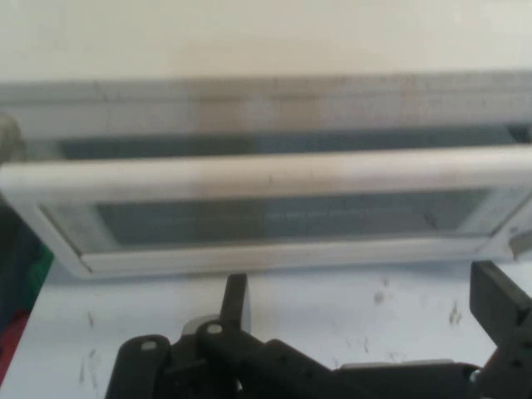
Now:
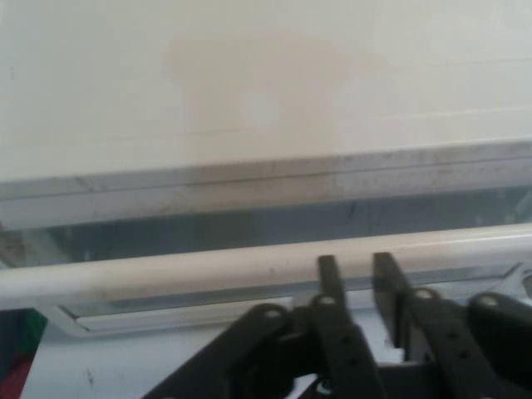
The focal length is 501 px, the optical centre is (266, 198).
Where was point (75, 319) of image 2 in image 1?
[79, 256]
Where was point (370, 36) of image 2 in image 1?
out of view
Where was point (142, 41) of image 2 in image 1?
out of view
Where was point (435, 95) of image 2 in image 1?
[428, 27]
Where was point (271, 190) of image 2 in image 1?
[272, 112]
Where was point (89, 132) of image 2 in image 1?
[105, 45]
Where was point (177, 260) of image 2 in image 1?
[183, 164]
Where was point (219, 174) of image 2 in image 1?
[224, 89]
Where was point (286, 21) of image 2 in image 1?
out of view
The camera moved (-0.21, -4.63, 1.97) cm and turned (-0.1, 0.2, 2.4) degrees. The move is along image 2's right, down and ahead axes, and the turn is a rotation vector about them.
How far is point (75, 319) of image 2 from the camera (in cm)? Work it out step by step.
Match in image 1: (79, 256)
Lens distortion: small
With the camera's turn undone = (79, 256) rotated by (0.1, -0.2, -2.4) degrees = (80, 263)
Shift in y = 263 - 319 = -56 px
Pixels from centre = 263 - 198 = 65 px
Depth = (focal length · move down - pixels from centre · move ahead) / shift = (501 · (-4.63) - 65 · 1.97) / (-56) = (-2319.63 - 128.05) / (-56) = -2447.68 / (-56) = 43.7 cm
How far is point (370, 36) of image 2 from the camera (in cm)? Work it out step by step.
Match in image 1: out of view, so can't triangulate
Estimated depth ≈ 28.5 cm
